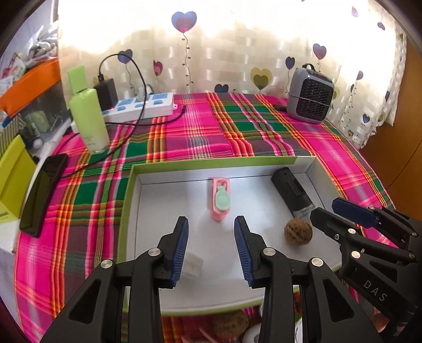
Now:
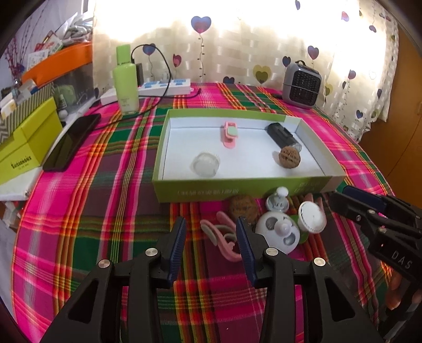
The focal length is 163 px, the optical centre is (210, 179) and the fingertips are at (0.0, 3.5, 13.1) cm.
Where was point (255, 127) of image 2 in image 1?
[255, 174]
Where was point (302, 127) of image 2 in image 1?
[316, 169]
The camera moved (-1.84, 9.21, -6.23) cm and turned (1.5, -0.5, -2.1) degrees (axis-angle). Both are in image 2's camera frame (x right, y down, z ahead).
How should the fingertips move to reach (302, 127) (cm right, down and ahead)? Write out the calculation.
In image 1: (316, 169)
Lens distortion: too large to triangulate
Depth ~ 25.3 cm
Right of the camera ~ 16.9 cm
Down from the camera ~ -9.5 cm
Offset = (right, down, depth) - fingertips = (16.9, -9.5, 25.3) - (0.0, 3.5, 13.1) = (16.9, -13.0, 12.2) cm
If I closed now, would that point be between the fingertips? no
